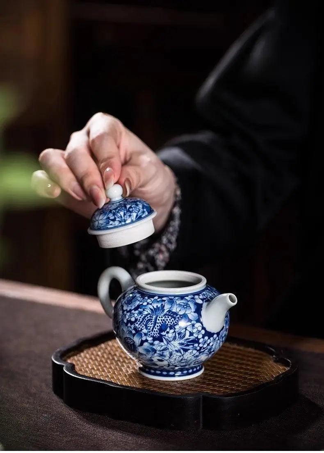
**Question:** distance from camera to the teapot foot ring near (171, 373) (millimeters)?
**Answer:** 743 millimeters.

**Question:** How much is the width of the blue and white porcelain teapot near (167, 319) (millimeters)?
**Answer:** Around 104 millimeters across.

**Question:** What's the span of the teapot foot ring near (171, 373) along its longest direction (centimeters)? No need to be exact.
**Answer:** close to 5 centimeters

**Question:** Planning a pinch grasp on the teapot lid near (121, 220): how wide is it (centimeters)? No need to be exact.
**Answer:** It measures about 6 centimeters.

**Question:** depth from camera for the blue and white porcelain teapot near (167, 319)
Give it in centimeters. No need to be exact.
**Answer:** 72 centimeters.

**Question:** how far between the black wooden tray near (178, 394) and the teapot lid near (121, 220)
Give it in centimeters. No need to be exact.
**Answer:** I get 14 centimeters.

